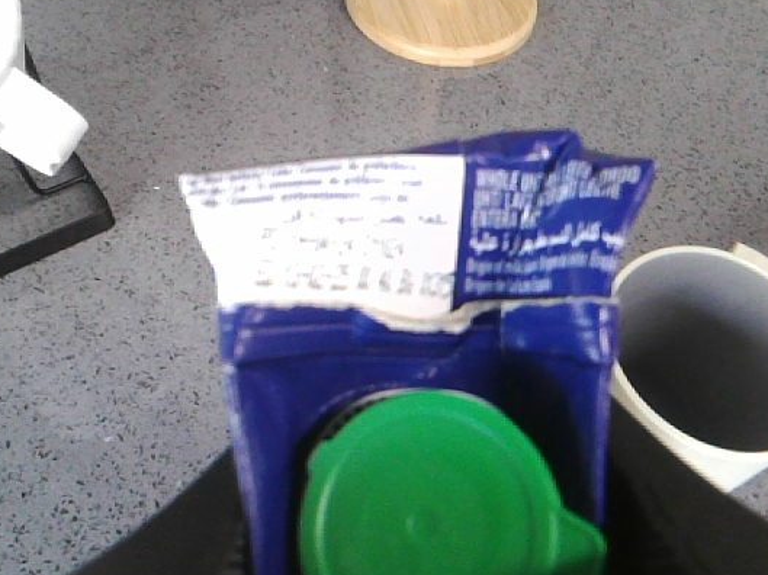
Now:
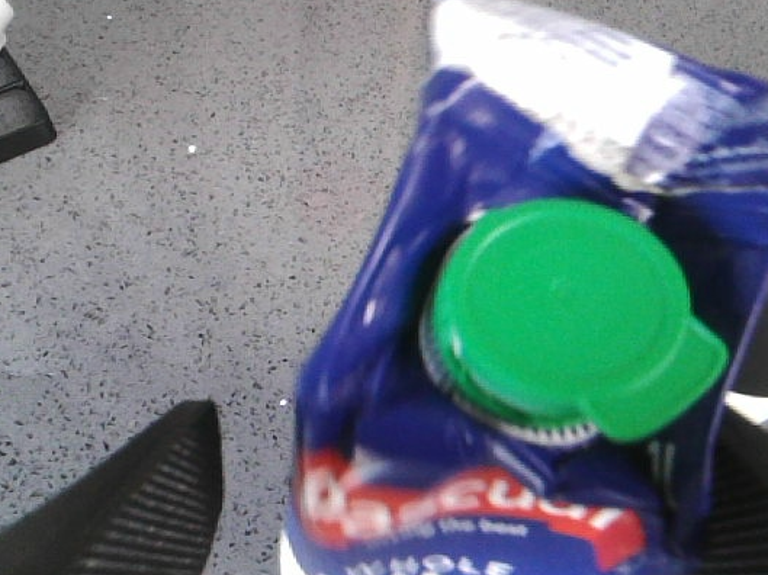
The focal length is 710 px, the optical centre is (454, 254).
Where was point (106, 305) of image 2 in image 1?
[157, 374]
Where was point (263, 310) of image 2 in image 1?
hidden
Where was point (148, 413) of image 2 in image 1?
[194, 472]
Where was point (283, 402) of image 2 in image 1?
hidden
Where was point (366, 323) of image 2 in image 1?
moved
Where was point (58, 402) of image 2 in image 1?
[115, 464]
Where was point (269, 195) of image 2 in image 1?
hidden
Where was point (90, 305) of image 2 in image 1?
[143, 374]
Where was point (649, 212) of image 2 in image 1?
moved
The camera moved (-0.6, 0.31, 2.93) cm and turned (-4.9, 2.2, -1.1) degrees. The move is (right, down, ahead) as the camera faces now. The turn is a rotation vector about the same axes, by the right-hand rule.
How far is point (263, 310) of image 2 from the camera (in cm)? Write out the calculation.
Match in image 1: hidden, so can't triangulate
Estimated depth ≈ 29.8 cm
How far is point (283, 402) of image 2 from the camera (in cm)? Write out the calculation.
Match in image 1: hidden, so can't triangulate
Estimated depth ≈ 28.0 cm
